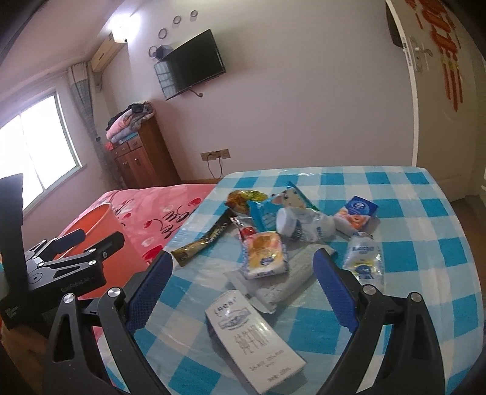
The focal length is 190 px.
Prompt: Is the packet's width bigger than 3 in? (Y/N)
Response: N

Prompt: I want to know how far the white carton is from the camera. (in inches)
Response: 6.2

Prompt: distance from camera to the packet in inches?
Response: 9.7

